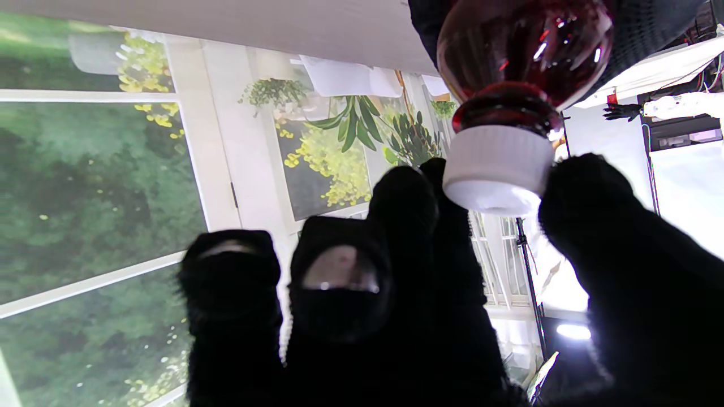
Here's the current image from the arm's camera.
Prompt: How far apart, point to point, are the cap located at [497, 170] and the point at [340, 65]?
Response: roughly 24.0 inches

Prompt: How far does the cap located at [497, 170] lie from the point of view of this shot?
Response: roughly 3.2 inches

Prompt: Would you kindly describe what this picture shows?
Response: Black gripper fingers are near an upside-down, dark red bottle with a white lid, in a bright room with large windows and green plants that also appears upside down.

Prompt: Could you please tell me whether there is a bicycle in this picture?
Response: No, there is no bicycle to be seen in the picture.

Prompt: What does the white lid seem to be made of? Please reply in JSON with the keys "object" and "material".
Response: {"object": "white lid", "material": "plastic"}

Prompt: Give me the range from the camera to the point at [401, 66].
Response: roughly 28.5 inches

